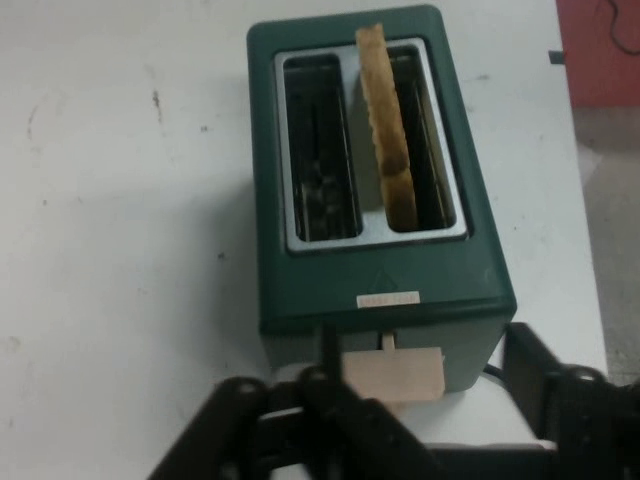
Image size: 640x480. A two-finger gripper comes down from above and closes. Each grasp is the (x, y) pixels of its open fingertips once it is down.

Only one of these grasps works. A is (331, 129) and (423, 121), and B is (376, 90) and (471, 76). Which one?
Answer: A

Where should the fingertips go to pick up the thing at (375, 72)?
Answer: [[339, 123], [410, 111]]

